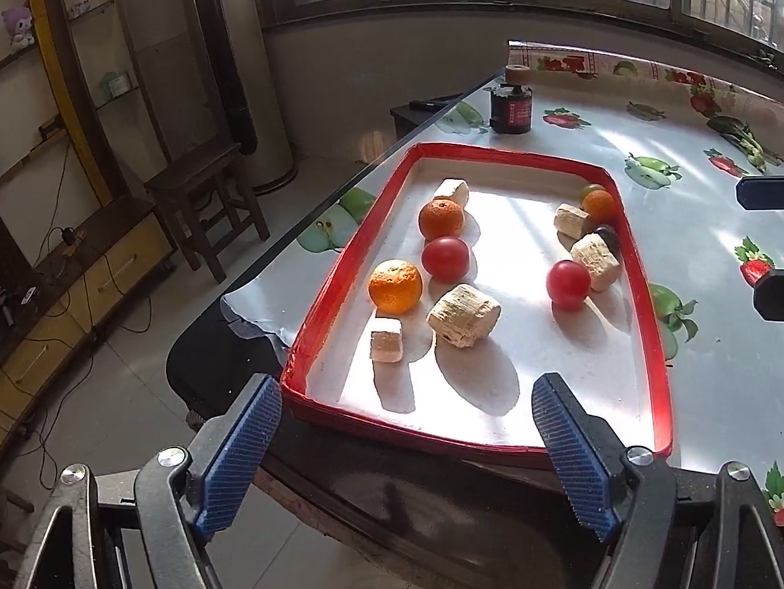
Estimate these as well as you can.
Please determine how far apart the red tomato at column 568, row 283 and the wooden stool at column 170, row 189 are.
~140.2 cm
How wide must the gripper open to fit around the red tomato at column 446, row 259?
~3.3 cm
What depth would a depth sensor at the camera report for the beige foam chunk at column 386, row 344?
~20.9 cm
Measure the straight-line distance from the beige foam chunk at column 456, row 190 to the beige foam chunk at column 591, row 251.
~12.2 cm
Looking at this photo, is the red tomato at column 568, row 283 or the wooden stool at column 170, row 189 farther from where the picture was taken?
the wooden stool
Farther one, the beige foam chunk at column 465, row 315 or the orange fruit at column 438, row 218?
the orange fruit
